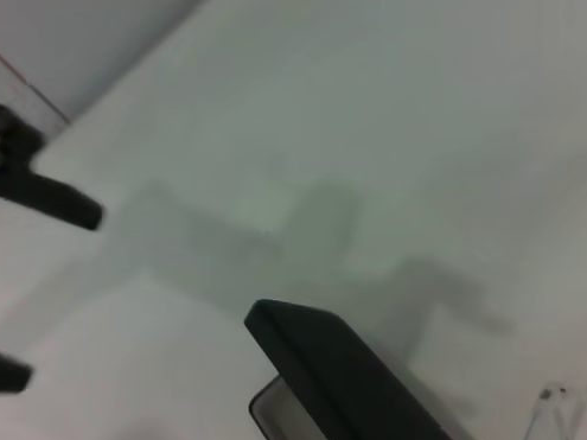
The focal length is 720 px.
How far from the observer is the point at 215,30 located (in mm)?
785

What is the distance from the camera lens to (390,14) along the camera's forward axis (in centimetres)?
64.8

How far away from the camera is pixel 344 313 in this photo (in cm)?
46.4

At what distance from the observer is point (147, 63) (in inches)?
31.85

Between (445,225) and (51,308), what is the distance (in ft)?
1.140

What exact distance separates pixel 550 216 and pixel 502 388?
11.5 cm

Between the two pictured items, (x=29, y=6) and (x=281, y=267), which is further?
(x=29, y=6)

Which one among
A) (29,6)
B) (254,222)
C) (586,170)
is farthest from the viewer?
(29,6)

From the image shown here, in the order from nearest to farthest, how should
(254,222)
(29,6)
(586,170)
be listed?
1. (586,170)
2. (254,222)
3. (29,6)

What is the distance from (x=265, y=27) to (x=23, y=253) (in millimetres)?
327

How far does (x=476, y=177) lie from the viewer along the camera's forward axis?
48.2 centimetres

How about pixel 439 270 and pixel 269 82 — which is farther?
pixel 269 82

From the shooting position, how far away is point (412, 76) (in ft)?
1.906

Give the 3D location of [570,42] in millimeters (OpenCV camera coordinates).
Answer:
(200, -129, 521)

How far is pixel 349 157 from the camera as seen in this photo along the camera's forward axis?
55.6cm

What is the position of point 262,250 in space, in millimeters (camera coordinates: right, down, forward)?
(-23, 23, 535)

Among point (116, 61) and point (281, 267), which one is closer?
point (281, 267)

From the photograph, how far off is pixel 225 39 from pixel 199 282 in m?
0.320

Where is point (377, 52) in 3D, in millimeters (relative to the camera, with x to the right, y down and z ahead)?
(73, -145, 624)

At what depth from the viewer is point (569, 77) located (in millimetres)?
500

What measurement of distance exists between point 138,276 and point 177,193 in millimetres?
86

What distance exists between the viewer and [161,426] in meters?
0.480

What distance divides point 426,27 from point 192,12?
1.062 feet
